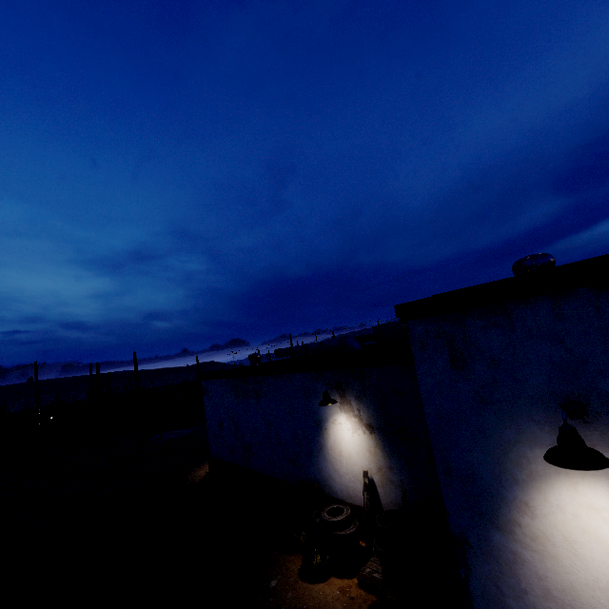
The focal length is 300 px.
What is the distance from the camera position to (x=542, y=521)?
3311 mm

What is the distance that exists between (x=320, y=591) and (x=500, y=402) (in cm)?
537

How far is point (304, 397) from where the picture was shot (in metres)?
8.45

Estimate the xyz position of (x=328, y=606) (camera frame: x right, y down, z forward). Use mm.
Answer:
(438, 5449, 5492)

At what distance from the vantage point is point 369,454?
6.90m

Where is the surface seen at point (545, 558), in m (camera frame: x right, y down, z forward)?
(2.61, 2.75, 3.30)

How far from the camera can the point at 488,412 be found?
3.67 m

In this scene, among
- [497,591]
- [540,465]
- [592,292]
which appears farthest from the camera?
[497,591]

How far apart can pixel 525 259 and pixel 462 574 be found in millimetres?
4744

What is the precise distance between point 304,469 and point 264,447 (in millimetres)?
1964

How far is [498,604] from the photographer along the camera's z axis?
3.65 m

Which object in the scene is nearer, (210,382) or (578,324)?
(578,324)

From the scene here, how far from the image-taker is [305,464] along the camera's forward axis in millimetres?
8484

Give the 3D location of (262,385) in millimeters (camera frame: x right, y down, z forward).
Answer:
(-1383, 2657, 9945)

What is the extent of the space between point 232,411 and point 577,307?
422 inches

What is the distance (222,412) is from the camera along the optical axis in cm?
1202

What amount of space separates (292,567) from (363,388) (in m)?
4.19

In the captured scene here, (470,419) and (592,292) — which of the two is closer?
(592,292)

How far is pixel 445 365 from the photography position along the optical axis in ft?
13.2

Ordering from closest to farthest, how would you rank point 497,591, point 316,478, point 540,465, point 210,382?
point 540,465 < point 497,591 < point 316,478 < point 210,382

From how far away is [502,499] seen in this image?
3.58 metres

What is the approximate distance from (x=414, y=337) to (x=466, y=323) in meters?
0.74

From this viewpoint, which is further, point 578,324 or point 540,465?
point 540,465
